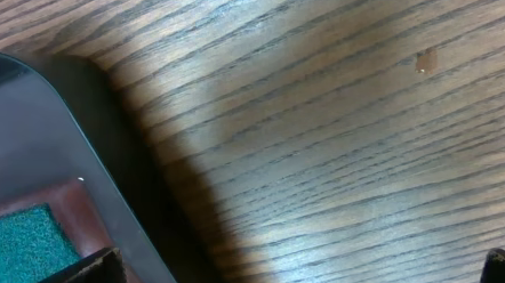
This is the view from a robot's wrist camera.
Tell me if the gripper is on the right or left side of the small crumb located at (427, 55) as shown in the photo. left
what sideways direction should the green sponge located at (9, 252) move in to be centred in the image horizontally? right
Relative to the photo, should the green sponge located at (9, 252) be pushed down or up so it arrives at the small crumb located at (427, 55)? up
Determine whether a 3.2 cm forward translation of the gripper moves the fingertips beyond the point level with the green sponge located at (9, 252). no
